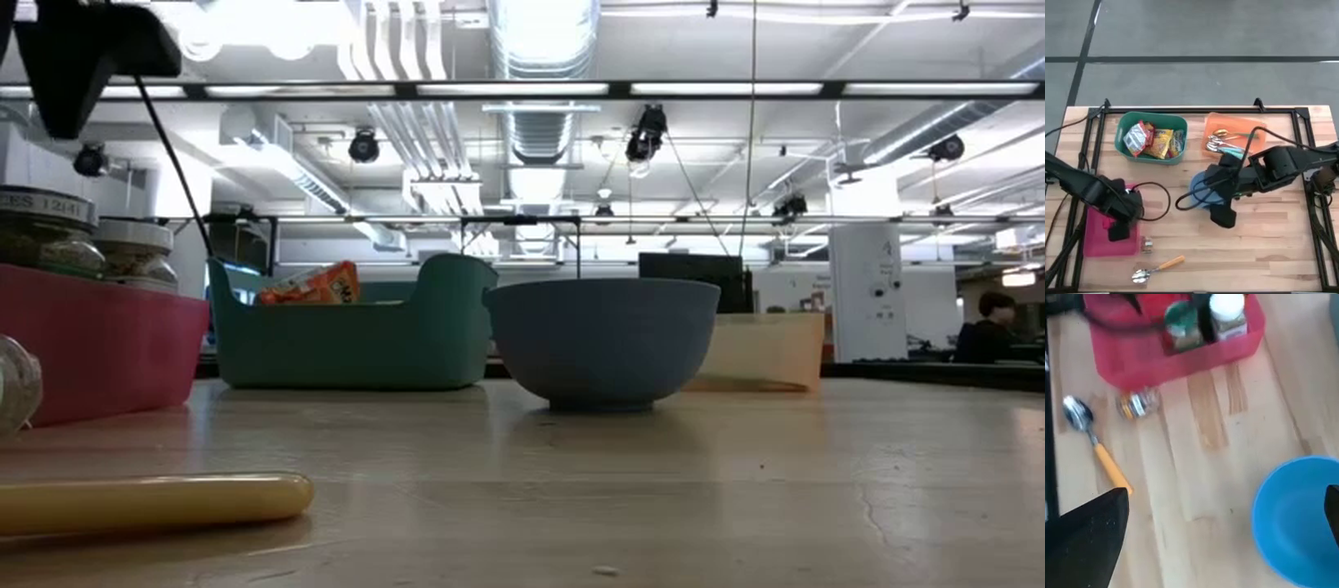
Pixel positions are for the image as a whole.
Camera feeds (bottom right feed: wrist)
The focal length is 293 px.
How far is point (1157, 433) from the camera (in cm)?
45.5
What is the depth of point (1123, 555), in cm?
41.1
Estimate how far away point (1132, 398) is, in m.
0.429
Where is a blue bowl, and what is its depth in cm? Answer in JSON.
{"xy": [1301, 521], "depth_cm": 38.7}
